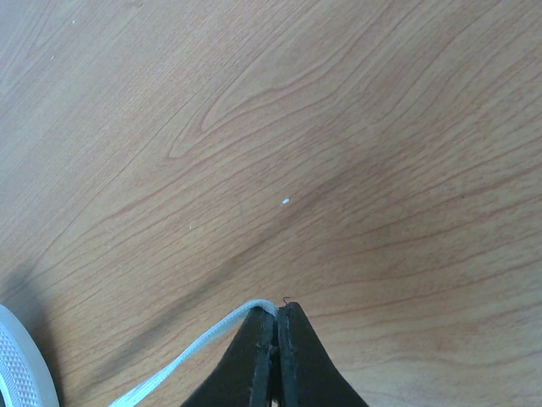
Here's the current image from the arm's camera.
Input: Distance of point 276,264 from the lens? Roughly is fine.
Output: 15 centimetres.
Input: distance point 276,264 and point 307,27
Roughly is fine.
Output: 12 centimetres.
Input: From where this photo was taken, how far away is point 307,27? Roughly is fine.
Output: 16 centimetres.
Input: Which has the lower depth value, point 520,213 or point 72,255?
Output: Point 520,213.
Input: Does the camera see point 125,326 at a greater distance than point 295,318? (yes/no)
Output: Yes.
